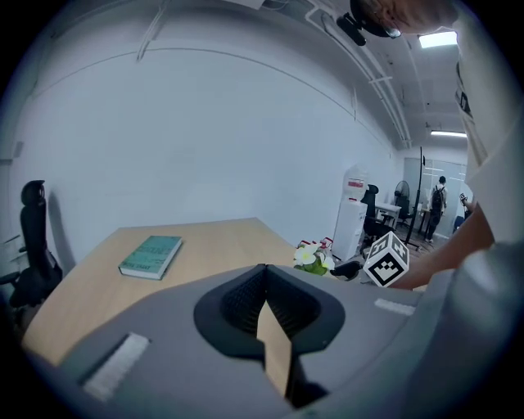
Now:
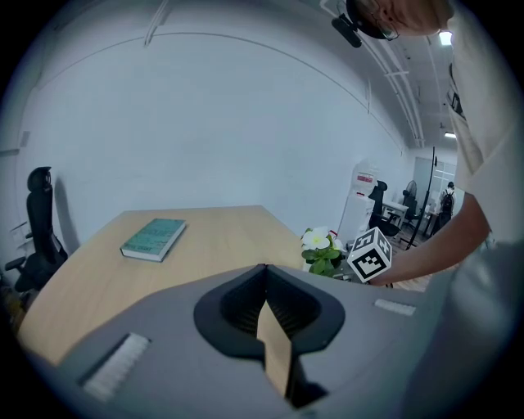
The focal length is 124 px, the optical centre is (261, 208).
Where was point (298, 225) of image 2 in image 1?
[293, 235]
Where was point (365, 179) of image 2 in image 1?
[356, 185]
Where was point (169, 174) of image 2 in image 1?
[164, 190]
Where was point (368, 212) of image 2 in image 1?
[362, 216]
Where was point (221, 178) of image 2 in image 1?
[215, 193]
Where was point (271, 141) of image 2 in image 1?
[262, 154]
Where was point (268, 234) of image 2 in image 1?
[264, 247]
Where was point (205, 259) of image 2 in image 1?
[204, 275]
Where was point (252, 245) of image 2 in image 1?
[249, 258]
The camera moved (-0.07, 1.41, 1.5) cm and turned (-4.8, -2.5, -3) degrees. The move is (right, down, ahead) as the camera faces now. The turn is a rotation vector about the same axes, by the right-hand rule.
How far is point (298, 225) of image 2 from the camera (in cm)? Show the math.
Match in image 1: (293, 235)
Lens distortion: small
Without the rotation = (293, 235) rotated by (4.8, 2.5, 3) degrees = (297, 226)
Disparity in x = 297 − 298 = -1 px, too small to triangulate
Depth ≈ 122.4 cm
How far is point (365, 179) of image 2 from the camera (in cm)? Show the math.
Match in image 1: (356, 185)
Lens distortion: too large to triangulate
Depth ≈ 121.4 cm
